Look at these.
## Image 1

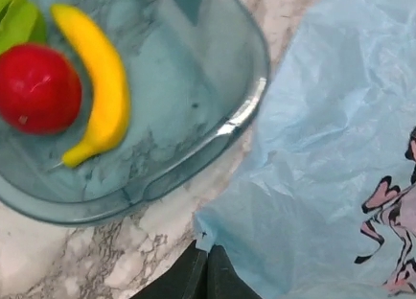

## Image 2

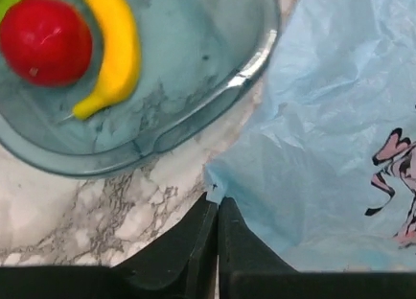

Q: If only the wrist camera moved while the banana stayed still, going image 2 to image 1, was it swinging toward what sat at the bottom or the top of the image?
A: the top
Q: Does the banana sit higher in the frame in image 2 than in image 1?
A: yes
